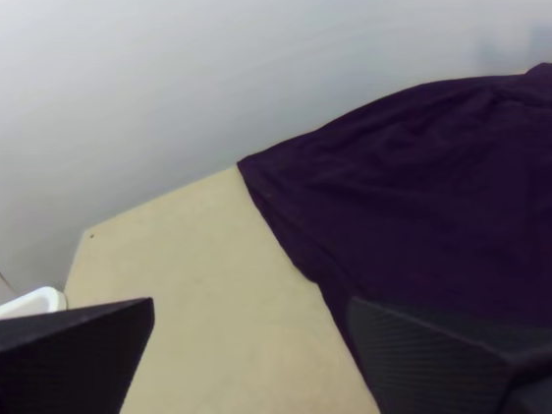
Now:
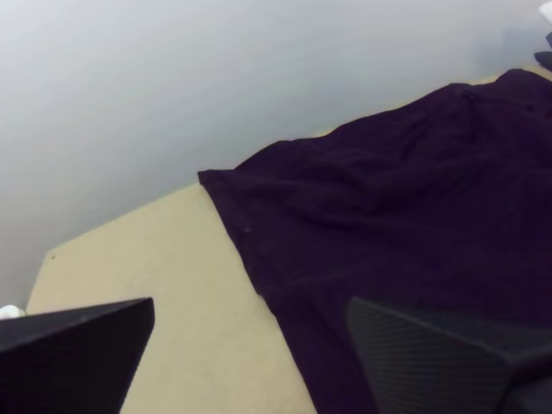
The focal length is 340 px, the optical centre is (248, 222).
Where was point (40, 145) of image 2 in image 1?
[76, 120]
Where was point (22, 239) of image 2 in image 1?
[49, 220]
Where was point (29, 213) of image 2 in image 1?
[59, 193]
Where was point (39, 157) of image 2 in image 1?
[74, 133]
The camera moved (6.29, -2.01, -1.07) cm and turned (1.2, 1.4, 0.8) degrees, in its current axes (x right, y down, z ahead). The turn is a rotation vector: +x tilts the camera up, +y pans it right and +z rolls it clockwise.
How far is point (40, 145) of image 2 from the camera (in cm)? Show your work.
Same point in image 1: (76, 120)
Lens distortion: too large to triangulate
Depth by eye: about 51.4 cm
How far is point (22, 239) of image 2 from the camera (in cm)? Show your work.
Same point in image 1: (49, 220)
Lens distortion: too large to triangulate
Depth by eye: about 60.2 cm
